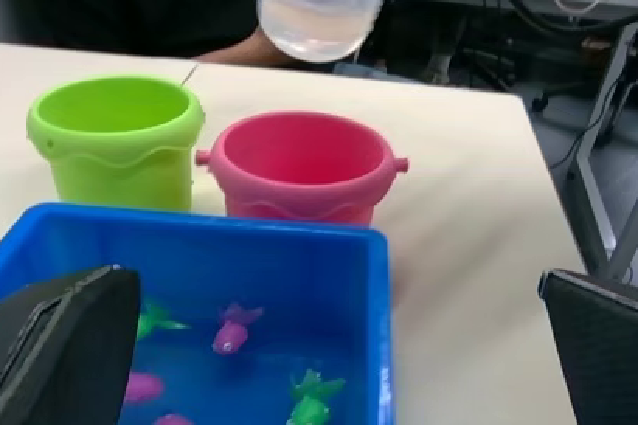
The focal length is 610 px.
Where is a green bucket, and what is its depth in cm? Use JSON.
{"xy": [115, 149], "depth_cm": 35.9}
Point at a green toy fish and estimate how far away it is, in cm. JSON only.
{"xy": [309, 416], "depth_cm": 26.9}
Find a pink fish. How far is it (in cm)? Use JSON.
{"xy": [236, 320], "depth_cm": 32.8}
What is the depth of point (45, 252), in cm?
31.3
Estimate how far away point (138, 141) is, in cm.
36.3
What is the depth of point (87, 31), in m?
0.897
